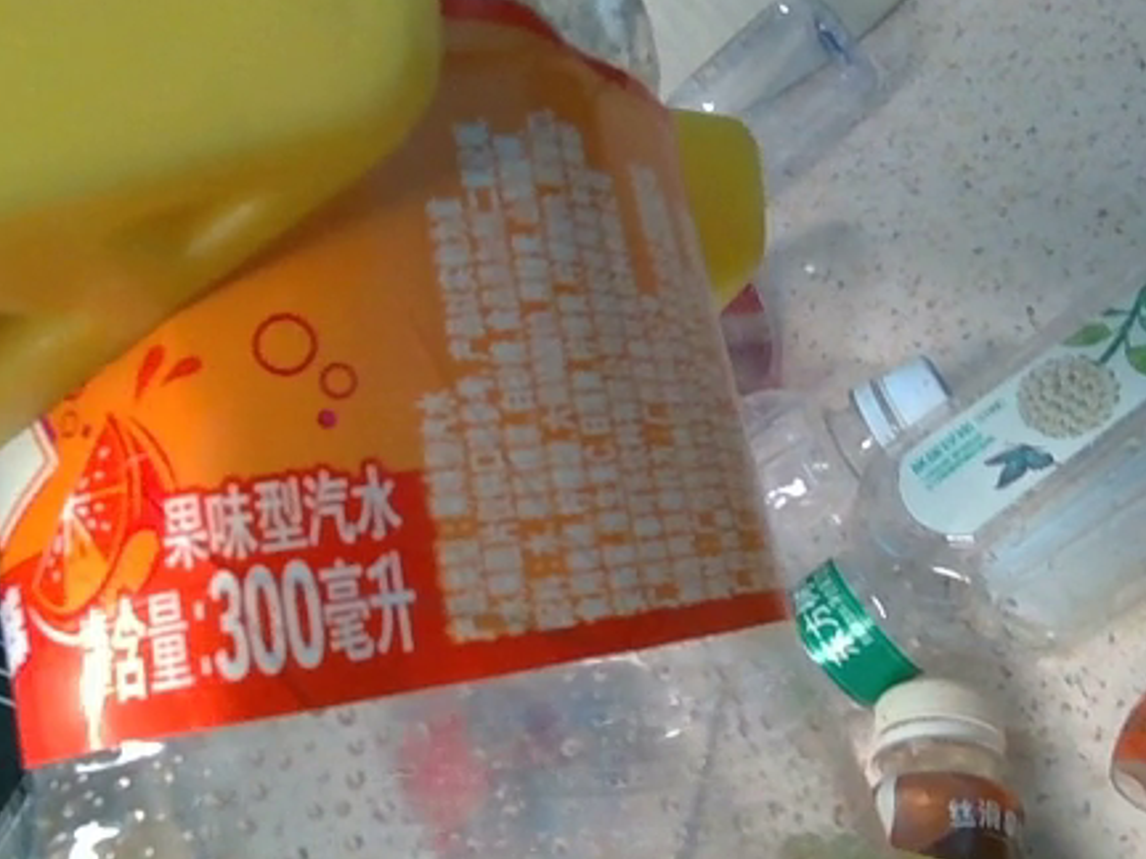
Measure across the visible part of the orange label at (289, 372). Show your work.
Real size: about 4.6 cm
Edges: (43, 420), (708, 292)
Size in the image = sqrt((708 - 43)^2 + (420 - 292)^2) = 677 px
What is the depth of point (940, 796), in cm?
24.8
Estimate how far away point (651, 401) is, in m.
0.067
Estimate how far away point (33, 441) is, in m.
0.061
